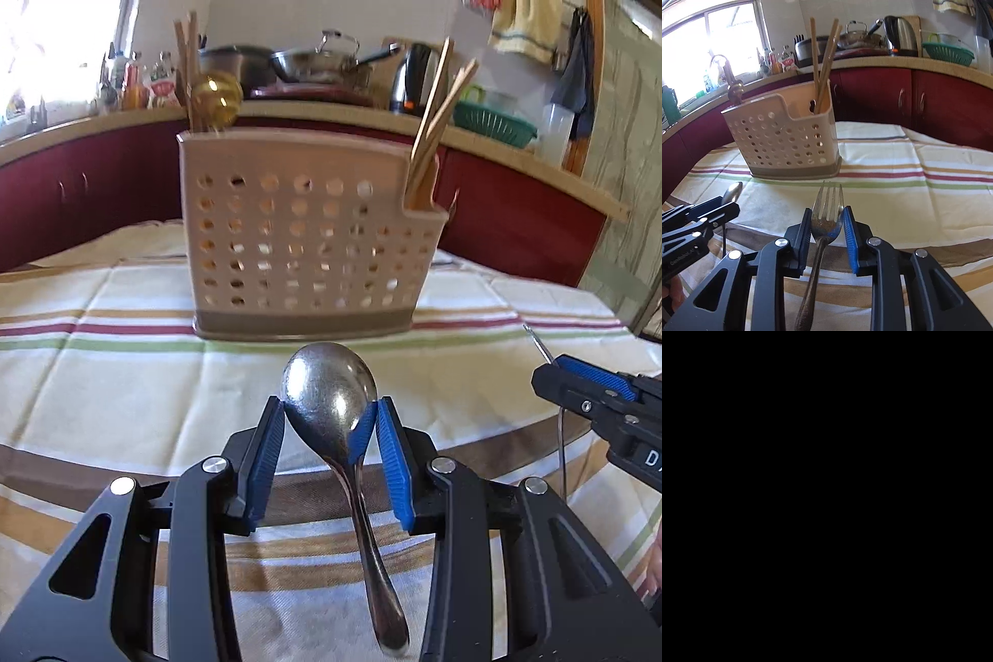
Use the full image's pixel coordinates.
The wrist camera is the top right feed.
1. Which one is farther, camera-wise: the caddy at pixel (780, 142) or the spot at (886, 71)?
the spot at (886, 71)
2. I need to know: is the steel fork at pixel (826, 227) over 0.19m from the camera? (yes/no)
no
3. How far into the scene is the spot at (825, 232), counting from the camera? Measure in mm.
109mm
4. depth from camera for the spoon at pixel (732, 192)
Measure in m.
0.168m
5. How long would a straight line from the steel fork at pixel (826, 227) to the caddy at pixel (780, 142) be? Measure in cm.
16.0cm
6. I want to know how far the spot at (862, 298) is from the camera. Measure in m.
0.106m
